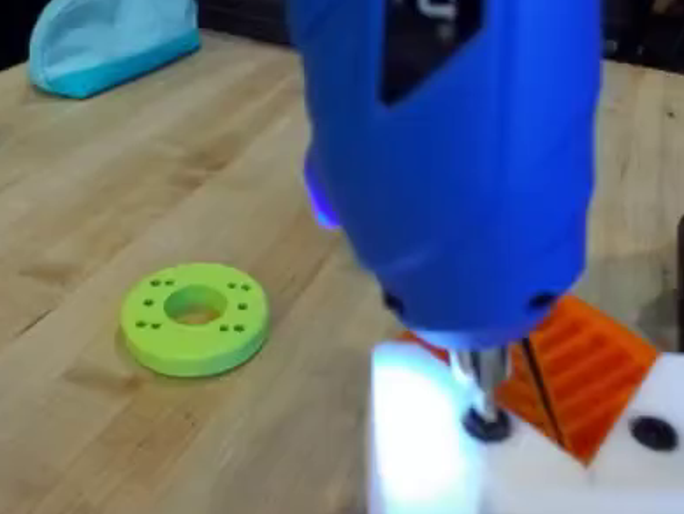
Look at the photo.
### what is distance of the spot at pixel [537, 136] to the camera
Approx. 3.4 in

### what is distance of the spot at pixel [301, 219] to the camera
Approx. 20.2 in

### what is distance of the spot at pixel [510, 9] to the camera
Approx. 3.1 in

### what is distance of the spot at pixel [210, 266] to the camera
Approx. 16.7 in

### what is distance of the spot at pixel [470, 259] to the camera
Approx. 3.7 in

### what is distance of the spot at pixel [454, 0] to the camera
Approx. 3.1 in

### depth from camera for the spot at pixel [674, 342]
Approx. 16.9 in

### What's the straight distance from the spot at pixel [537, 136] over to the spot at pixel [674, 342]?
Approx. 15.8 in

